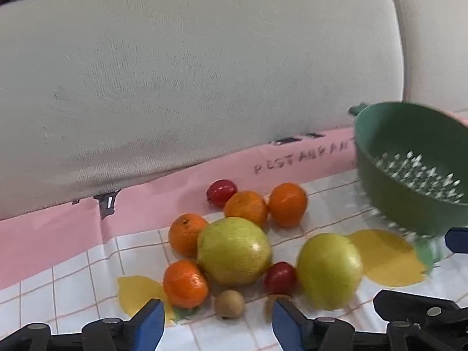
[request] In three-dimensional space, how far apart are the pear seen at 234,248 and the green colander seen at 425,170?
[reply] about 31.7cm
[request] Who's farther from the camera here, the green colander or the tangerine seen at 183,281?
[reply] the green colander
[request] Edge to edge, how wide is the pear seen at 234,248?
[reply] about 6.7cm
[request] need width of the tangerine seen at 183,281
[reply] about 3.8cm
[request] what is distance of the pear seen at 234,248 to the camera
[reply] about 29.3cm
